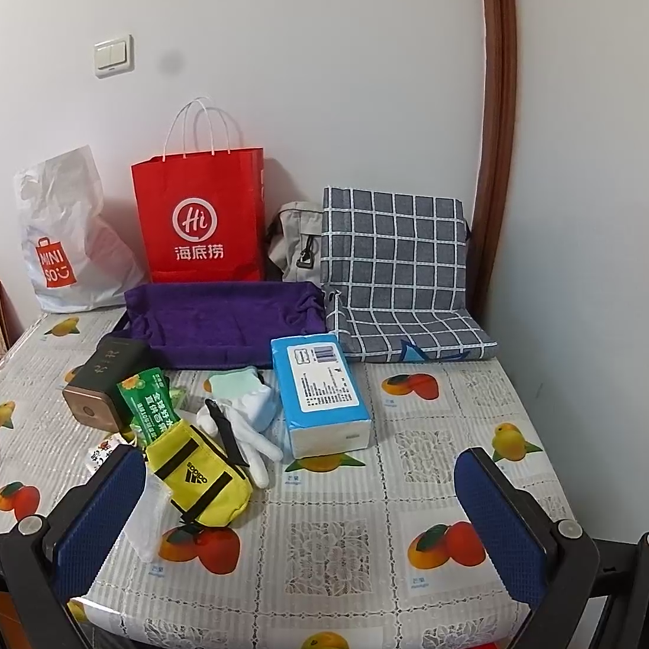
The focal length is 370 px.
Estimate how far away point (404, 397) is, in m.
0.476
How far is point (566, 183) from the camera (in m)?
0.455
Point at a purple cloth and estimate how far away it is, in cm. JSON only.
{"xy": [225, 324], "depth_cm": 61.2}
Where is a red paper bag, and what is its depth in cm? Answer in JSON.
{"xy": [199, 202], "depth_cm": 60.1}
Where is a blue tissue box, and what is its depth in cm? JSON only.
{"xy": [323, 407], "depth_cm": 38.6}
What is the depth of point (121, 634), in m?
0.228
